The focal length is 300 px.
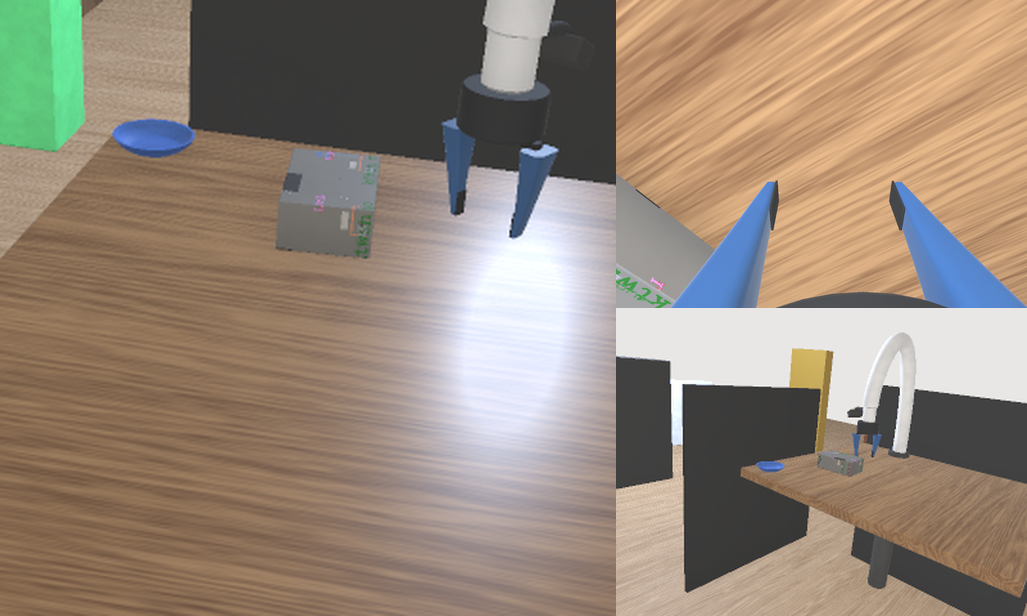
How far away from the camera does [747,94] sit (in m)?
0.162

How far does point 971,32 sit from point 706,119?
0.146m

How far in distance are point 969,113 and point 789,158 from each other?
0.351ft

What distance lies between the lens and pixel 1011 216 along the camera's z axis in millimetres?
208

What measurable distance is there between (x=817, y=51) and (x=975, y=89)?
88 mm

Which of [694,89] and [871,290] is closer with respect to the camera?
[694,89]

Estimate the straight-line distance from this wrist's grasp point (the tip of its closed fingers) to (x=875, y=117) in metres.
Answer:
0.048

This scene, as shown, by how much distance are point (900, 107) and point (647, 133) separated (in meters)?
0.143

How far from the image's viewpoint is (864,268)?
0.749 feet

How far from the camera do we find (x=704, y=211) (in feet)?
0.648

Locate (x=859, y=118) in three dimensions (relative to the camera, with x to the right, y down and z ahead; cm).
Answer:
(2.2, -2.0, 17.0)

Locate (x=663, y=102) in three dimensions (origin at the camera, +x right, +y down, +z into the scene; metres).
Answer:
(-0.085, -0.028, 0.162)

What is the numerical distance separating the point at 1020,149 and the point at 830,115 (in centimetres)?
11.8

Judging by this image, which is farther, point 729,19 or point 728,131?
point 728,131

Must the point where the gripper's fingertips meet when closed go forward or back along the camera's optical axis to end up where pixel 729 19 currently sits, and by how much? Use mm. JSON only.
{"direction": "back", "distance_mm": 21}

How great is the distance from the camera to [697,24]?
145 millimetres

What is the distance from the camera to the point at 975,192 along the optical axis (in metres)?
0.197

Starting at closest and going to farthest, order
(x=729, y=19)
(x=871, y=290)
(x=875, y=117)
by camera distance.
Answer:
(x=729, y=19)
(x=875, y=117)
(x=871, y=290)

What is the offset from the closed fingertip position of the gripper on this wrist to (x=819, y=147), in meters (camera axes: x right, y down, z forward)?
(-0.008, -0.024, 0.013)

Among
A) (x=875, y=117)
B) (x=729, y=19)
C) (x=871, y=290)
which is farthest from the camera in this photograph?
(x=871, y=290)

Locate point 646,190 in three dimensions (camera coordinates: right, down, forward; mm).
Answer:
(-110, 23, 189)

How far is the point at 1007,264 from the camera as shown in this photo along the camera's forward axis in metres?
0.231

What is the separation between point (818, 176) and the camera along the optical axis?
18.7 cm

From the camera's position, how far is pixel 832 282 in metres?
0.234

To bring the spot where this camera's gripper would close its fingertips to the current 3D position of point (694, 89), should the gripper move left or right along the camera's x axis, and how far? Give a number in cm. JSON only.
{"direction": "left", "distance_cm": 7.5}

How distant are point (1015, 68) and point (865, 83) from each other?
3.12 inches
